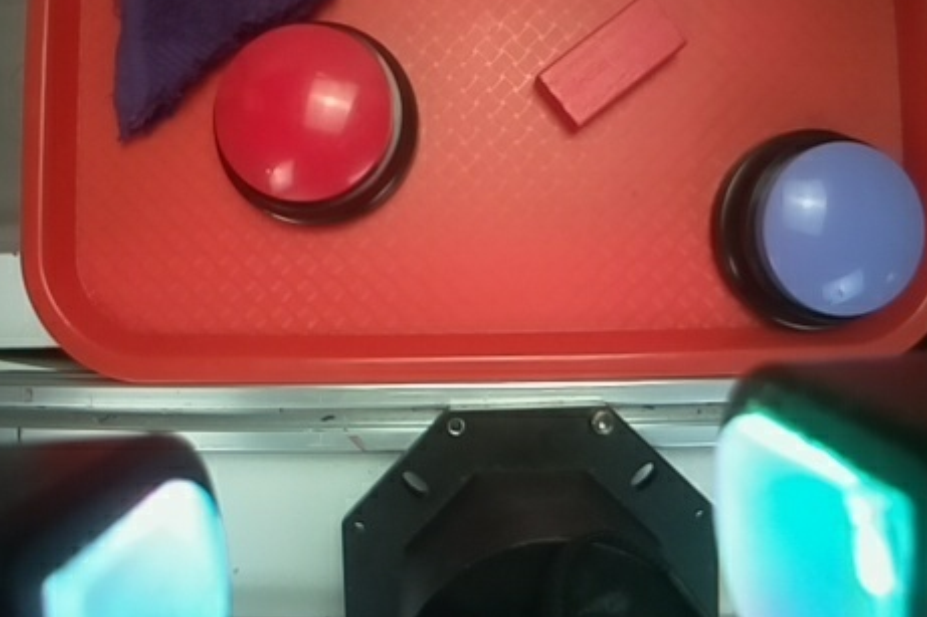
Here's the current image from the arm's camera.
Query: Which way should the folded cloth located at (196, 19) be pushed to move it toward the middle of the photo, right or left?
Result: right
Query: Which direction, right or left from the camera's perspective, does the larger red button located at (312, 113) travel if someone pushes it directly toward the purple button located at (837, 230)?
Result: right
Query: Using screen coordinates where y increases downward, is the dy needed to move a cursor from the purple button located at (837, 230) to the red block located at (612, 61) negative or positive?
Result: negative
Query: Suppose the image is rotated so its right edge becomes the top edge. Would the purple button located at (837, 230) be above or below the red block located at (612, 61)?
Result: above
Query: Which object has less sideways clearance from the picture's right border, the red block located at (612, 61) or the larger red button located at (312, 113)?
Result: the red block
